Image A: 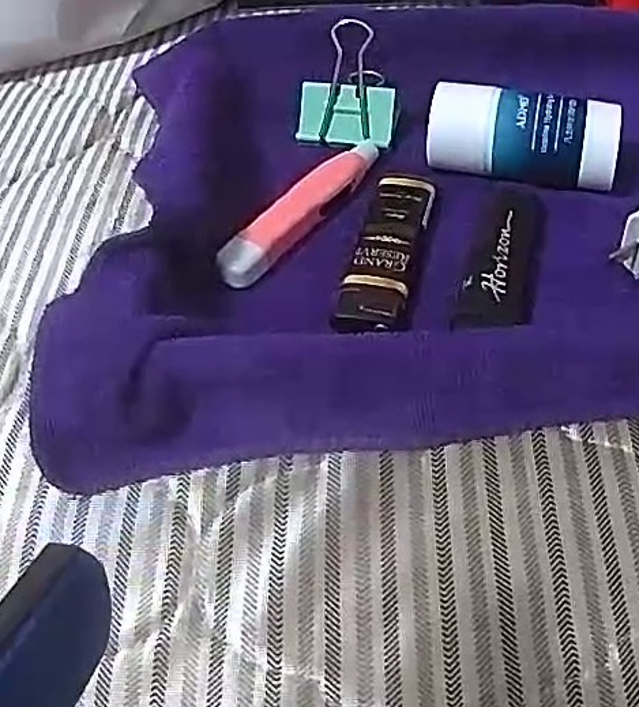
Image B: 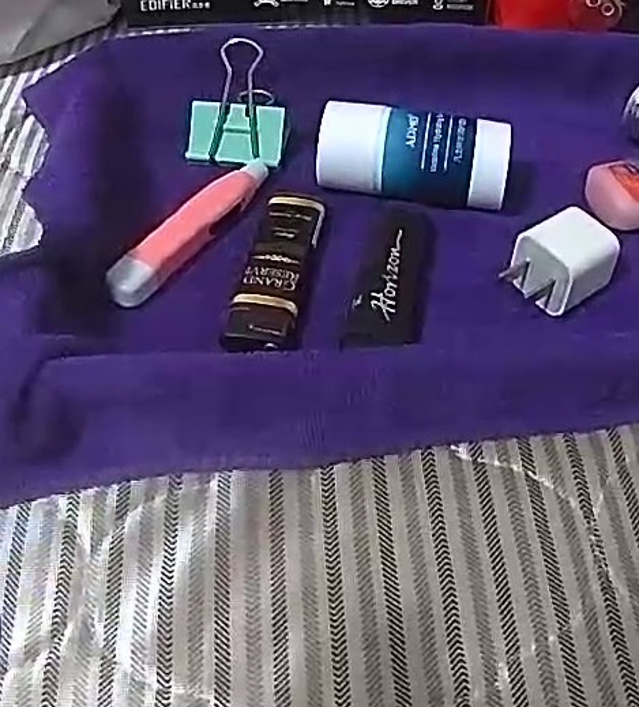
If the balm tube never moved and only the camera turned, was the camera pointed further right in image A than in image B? no
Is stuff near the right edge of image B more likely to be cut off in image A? yes
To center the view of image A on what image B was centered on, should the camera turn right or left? right
